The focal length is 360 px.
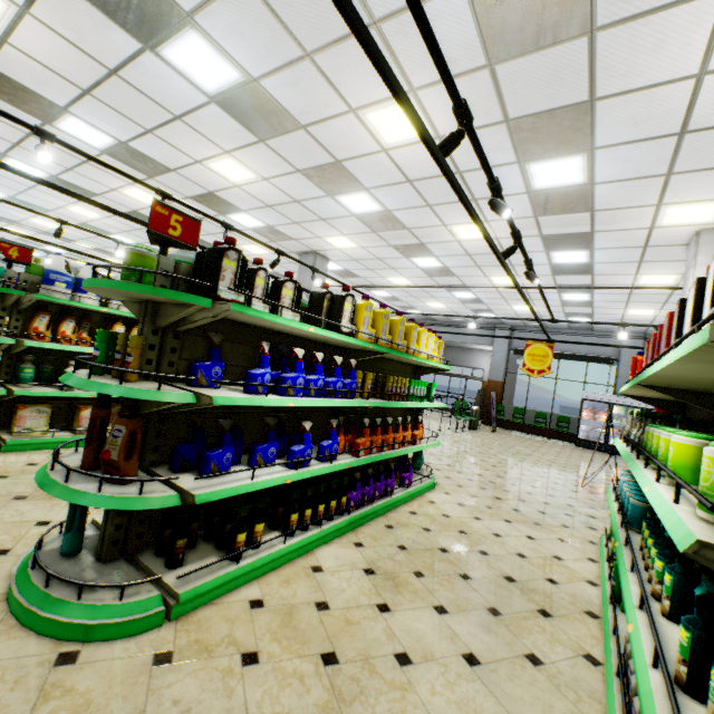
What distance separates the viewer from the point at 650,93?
375 cm

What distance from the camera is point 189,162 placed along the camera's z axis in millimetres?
6758

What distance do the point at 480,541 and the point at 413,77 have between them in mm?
5242

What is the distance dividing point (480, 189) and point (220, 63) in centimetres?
418

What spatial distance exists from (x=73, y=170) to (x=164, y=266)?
8273mm

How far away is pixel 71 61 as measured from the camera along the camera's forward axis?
4.66 metres

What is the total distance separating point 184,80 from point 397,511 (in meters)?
6.17

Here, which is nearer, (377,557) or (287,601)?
(287,601)

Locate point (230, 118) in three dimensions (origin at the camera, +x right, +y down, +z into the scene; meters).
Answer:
(-1.87, -3.52, 5.28)

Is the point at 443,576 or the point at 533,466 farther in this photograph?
the point at 533,466

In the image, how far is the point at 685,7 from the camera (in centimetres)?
292

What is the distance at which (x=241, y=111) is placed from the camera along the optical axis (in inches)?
200

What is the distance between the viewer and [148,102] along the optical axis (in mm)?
5203

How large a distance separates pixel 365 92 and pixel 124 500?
4883 millimetres

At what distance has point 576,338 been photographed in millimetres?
16016

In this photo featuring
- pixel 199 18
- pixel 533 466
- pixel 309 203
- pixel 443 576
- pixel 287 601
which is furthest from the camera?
pixel 533 466

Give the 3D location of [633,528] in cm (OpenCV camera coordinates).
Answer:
(217, 134, 280)

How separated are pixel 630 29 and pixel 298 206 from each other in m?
6.07

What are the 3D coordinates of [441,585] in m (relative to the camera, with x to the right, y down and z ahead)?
(0.70, 1.89, 2.96)

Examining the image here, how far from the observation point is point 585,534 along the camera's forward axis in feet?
15.3

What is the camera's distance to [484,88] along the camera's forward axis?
403 cm

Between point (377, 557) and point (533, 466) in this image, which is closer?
point (377, 557)

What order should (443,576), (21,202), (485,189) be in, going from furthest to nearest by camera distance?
(21,202)
(485,189)
(443,576)
